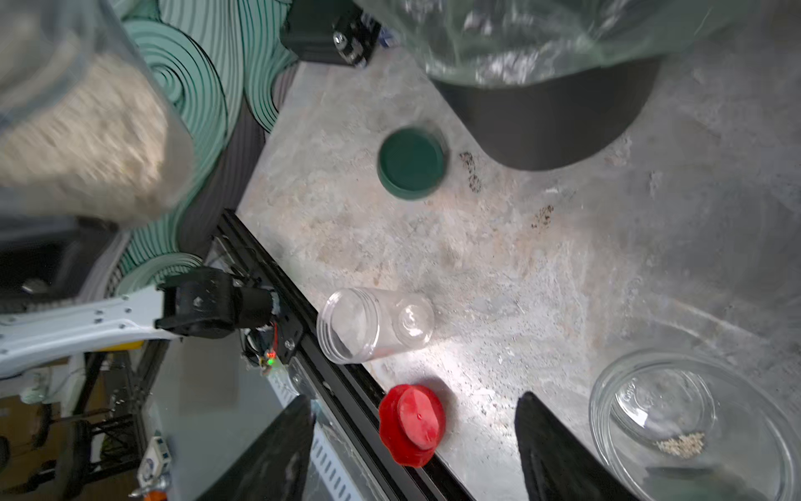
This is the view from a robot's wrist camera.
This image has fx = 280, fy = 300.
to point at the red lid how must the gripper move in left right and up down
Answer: right by 0.001 m, then down by 0.204 m
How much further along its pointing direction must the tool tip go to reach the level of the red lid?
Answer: 0.143 m
